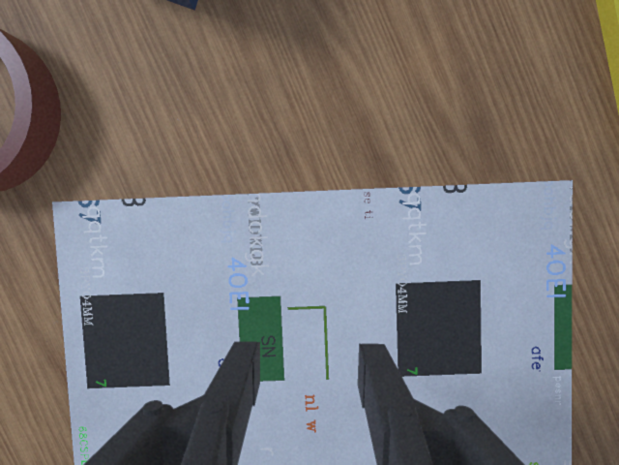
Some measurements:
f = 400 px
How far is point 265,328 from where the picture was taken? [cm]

23.6 centimetres

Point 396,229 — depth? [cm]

23.2 centimetres

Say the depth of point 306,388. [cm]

23.9 centimetres

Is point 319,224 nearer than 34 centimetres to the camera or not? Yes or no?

Yes

